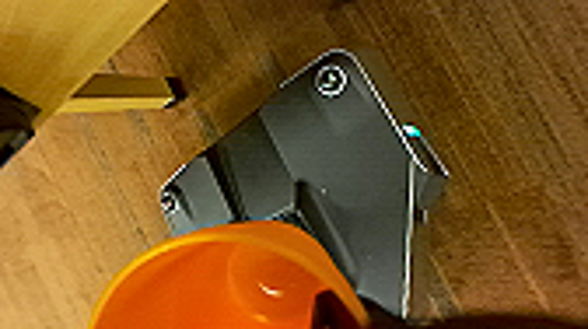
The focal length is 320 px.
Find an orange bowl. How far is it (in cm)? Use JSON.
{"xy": [218, 281], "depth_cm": 15.6}
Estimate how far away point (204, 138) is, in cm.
109.7
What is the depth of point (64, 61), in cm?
27.1
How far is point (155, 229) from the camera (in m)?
1.327
